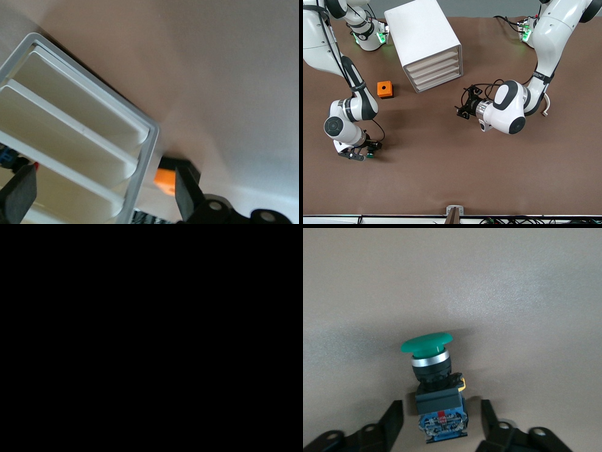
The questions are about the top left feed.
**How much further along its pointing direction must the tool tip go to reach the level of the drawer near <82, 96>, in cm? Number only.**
25.1

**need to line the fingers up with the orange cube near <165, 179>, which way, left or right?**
right

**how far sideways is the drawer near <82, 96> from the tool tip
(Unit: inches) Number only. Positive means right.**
-2.2

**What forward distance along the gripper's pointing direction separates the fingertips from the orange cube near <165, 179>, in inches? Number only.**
13.8

